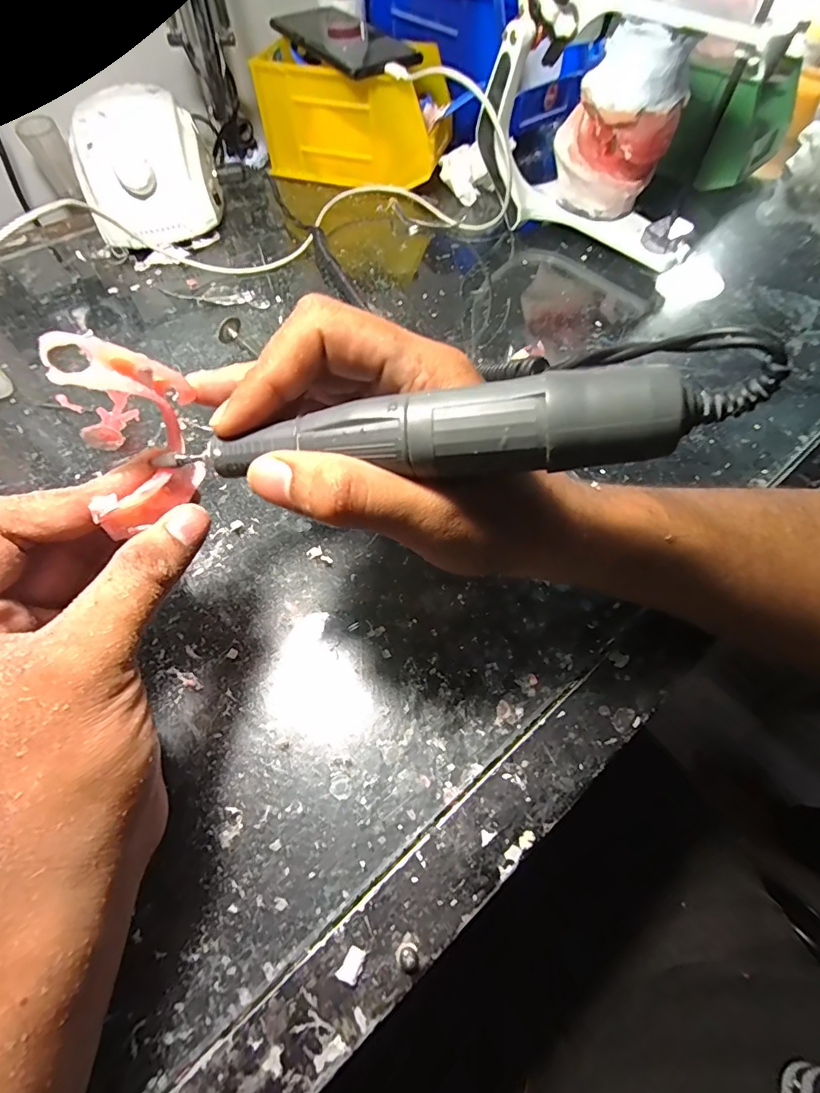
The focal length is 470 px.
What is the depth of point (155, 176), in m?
0.370
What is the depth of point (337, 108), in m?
0.421
